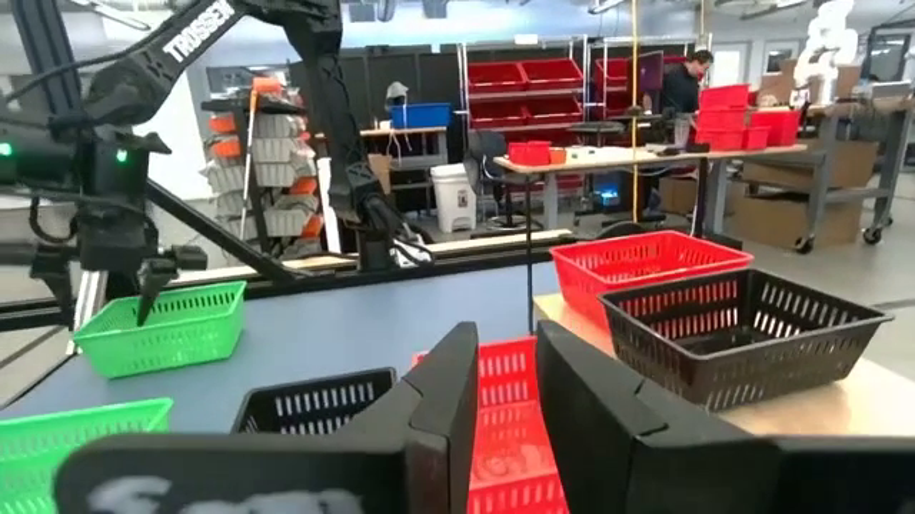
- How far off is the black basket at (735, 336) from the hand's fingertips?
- 35.8cm.
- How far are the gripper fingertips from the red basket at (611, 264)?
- 39.7cm.
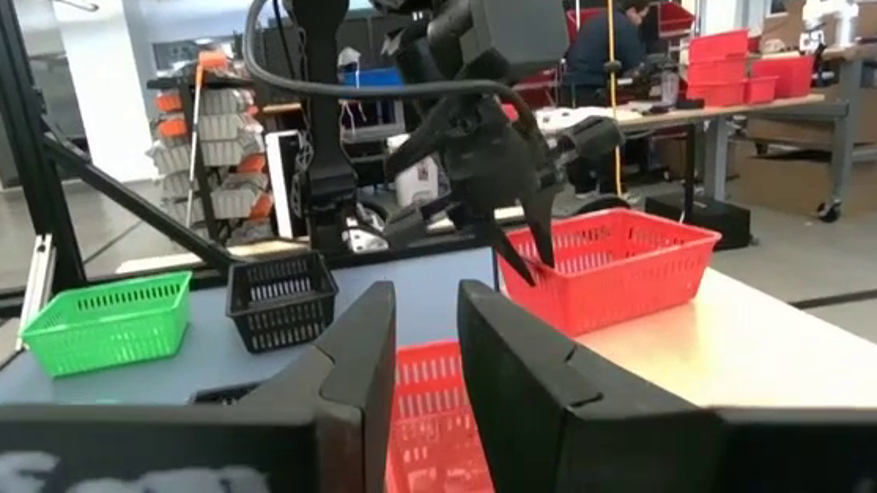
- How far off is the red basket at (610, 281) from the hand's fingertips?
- 31.9cm.
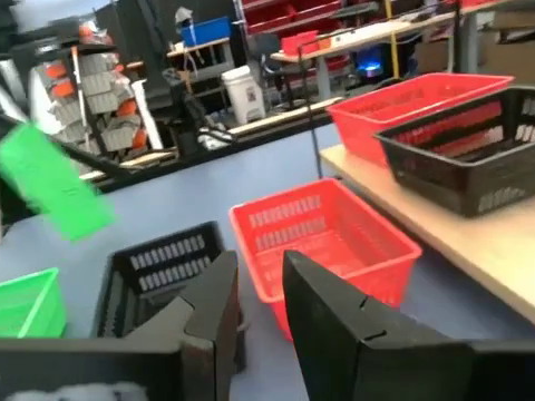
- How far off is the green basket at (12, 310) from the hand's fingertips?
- 33.5cm.
